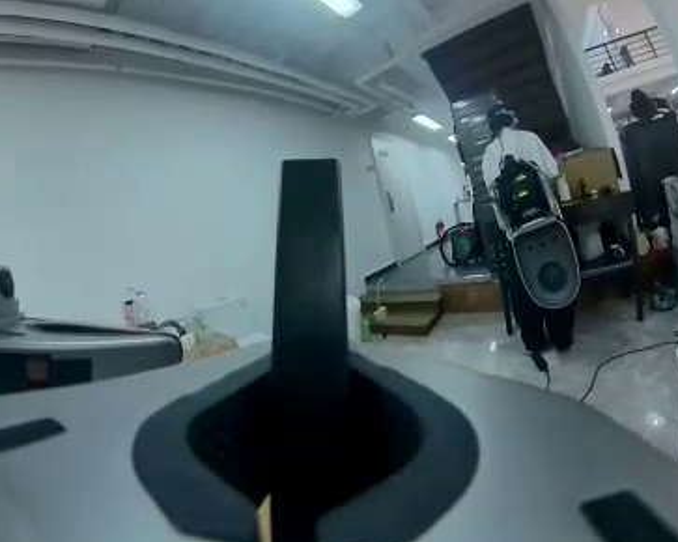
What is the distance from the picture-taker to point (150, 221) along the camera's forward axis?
1.585 meters

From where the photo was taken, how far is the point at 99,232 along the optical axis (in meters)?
1.346

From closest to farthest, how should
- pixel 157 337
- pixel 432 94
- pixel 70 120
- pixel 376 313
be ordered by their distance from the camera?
pixel 157 337
pixel 70 120
pixel 376 313
pixel 432 94

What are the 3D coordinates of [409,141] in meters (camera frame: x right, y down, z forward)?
(1.400, -2.412, 4.910)

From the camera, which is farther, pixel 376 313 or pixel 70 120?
pixel 376 313

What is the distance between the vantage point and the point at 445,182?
20.617 ft

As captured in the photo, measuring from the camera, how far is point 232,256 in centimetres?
206.6

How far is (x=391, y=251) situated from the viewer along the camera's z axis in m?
3.937

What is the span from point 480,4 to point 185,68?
2580 millimetres

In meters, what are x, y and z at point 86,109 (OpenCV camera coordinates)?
(-1.629, -0.949, 1.194)

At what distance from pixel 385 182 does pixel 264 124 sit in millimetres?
2189

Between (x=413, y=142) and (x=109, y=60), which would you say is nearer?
(x=109, y=60)

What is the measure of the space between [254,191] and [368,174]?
6.353ft

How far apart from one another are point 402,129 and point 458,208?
2461 millimetres

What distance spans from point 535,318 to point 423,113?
140.64 inches

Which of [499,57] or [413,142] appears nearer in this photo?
[499,57]

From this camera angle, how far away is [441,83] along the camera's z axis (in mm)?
2724

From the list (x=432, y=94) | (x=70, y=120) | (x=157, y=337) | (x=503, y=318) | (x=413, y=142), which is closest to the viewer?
(x=157, y=337)

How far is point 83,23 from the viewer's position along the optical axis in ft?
2.558

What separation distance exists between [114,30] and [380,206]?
3.483m

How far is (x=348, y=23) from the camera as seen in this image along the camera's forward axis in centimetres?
187.5

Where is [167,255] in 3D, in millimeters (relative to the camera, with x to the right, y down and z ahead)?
(-1130, -64, 1680)

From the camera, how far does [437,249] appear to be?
4544 millimetres
